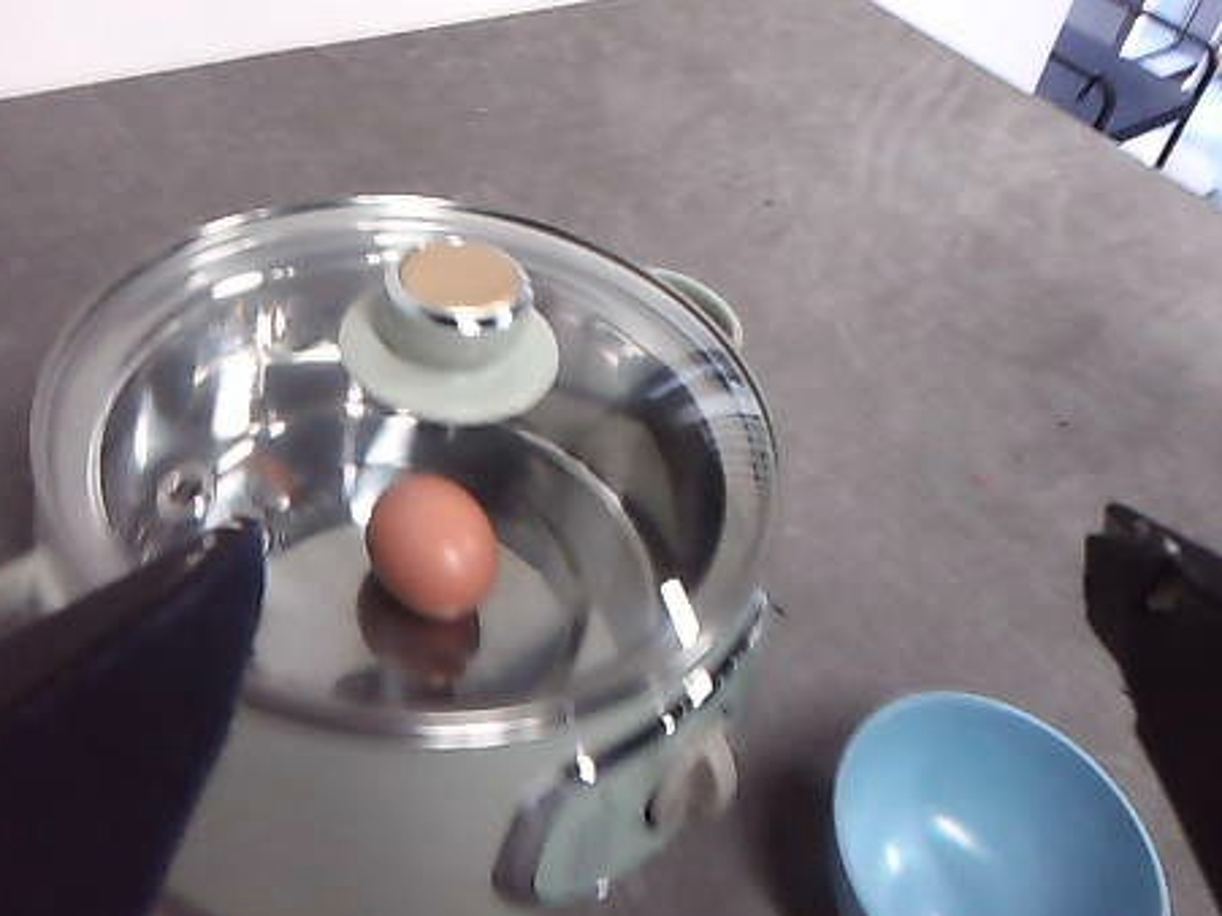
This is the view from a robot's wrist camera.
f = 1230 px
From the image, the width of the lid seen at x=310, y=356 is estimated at 23 centimetres.
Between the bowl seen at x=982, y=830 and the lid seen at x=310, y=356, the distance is 31 centimetres.
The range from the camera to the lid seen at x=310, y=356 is 48 centimetres.
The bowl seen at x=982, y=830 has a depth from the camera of 46 centimetres.
